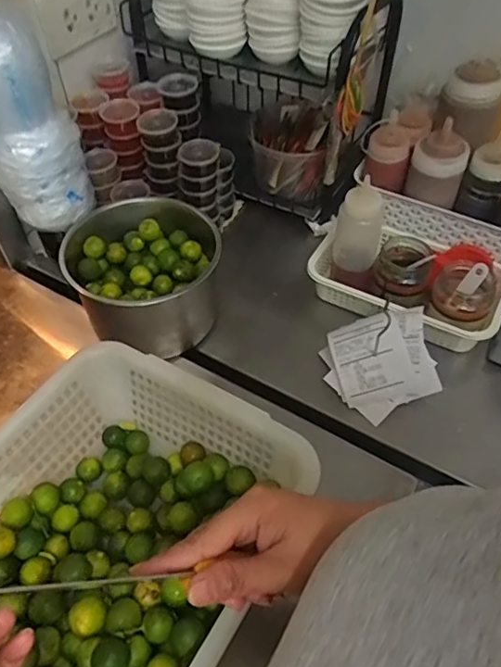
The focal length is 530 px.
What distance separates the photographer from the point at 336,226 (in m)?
0.614

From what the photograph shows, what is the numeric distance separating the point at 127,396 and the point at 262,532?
0.270 meters

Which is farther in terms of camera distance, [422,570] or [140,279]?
[140,279]

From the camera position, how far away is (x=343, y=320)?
2.224 ft

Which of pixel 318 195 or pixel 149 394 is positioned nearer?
pixel 149 394

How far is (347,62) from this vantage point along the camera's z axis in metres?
0.595

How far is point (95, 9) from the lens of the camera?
69.2 centimetres

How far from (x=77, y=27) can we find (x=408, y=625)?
74.8cm

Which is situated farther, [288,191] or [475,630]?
[288,191]

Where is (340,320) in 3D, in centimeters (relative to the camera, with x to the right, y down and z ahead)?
(11.4, -1.7, 68.0)

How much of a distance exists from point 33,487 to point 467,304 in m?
0.489

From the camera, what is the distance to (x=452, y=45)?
1.910 feet

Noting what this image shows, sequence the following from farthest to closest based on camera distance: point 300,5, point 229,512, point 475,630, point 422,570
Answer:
1. point 300,5
2. point 229,512
3. point 422,570
4. point 475,630

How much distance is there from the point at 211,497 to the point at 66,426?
0.524 feet

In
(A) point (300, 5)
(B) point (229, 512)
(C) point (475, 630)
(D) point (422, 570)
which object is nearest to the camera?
(C) point (475, 630)

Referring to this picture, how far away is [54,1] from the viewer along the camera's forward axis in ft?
2.106

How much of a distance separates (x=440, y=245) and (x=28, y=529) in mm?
574

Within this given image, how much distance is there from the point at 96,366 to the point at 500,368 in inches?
17.87

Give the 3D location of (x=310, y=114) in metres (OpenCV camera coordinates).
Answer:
(0.083, -0.306, 0.742)

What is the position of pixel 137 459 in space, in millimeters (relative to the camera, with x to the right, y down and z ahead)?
(-111, 124, 520)

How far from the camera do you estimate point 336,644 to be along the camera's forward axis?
0.219m

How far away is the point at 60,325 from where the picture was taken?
678mm

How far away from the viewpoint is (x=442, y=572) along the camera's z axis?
221mm
